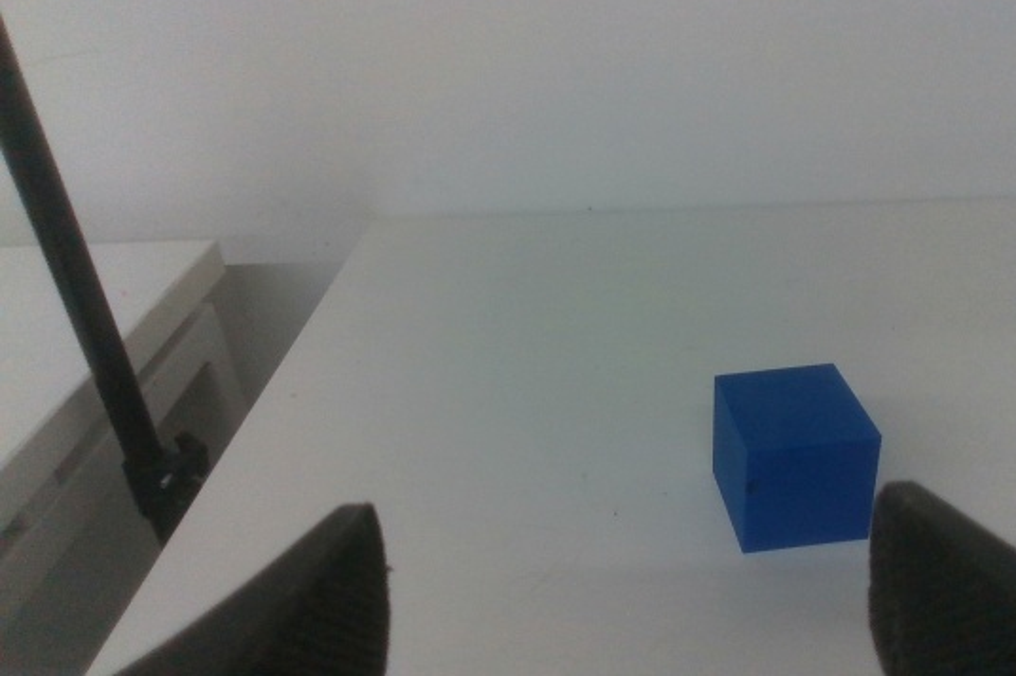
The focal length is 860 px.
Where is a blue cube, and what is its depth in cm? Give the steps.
Position in the image: (793, 428)
Edge pixels: (788, 370), (806, 543)
Size in the image = sqrt((806 - 788)**2 + (543 - 370)**2) = 174 px
True size ~ 6.8 cm
Depth = focal length * true size / size in the image = 860 * 6.8 / 174 = 33.6 cm
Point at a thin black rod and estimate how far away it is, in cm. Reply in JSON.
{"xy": [27, 148], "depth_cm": 39.5}
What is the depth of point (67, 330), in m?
0.521
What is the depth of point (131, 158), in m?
0.636
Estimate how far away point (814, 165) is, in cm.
62.3
